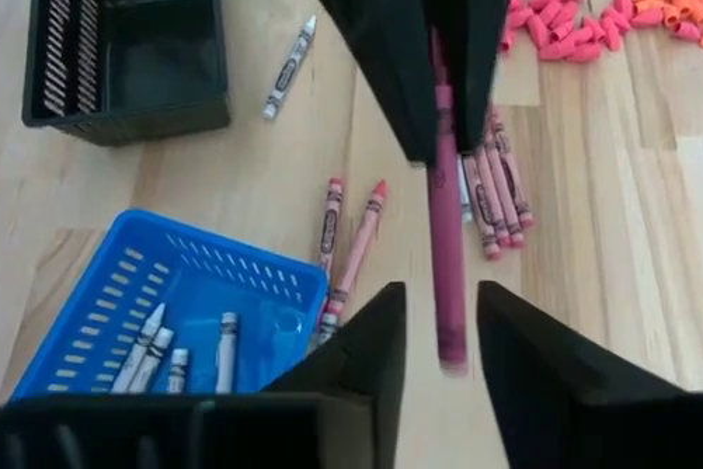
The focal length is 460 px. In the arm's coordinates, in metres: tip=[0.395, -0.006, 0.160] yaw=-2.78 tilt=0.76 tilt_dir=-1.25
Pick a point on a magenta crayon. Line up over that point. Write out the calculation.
Magenta crayon: at (445, 216)
Going straight down, the gripper lands at: (437, 311)
Offset right in the picture ≈ 0.001 m
Offset up in the picture ≈ 0.021 m
Picture right, in the arm's axes = (cos(yaw), sin(yaw)) = (cos(-2.78), sin(-2.78)) = (-0.935, -0.354)
Picture up, in the arm's axes = (-sin(yaw), cos(yaw)) = (0.354, -0.935)
Move = offset right * picture right + offset up * picture up = 0.001 * (-0.935, -0.354) + 0.021 * (0.354, -0.935) = (0.006, -0.020) m
Target = tip + move = (0.395, -0.006) + (0.006, -0.020) = (0.401, -0.026) m
Length of the move = sqrt(0.006^2 + (-0.020)^2) = 0.021 m
Lined up before the move (within 0.02 m)? 0.021 >= 0.02, so no
